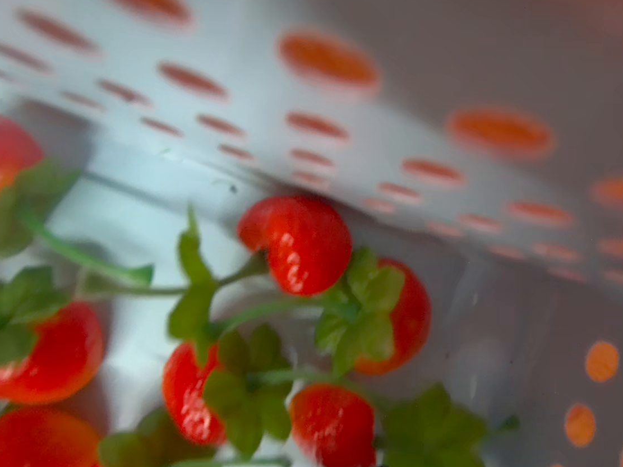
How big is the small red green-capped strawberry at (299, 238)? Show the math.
Actual span ~ 2.6 cm
Endpoints: (266, 199), (335, 282)
Span in pixels = sqrt((335 - 266)**2 + (282 - 199)**2) = 108 px
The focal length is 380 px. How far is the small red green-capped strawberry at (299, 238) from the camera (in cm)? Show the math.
Depth = focal length * actual span / span in pixels = 380 * 2.6 / 108 = 9.1 cm
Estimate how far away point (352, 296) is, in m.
0.099
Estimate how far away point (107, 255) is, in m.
0.102
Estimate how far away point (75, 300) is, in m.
0.100
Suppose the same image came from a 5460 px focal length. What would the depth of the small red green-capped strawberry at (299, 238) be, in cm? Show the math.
Depth = focal length * actual span / span in pixels = 5460 * 2.6 / 108 = 131.4 cm
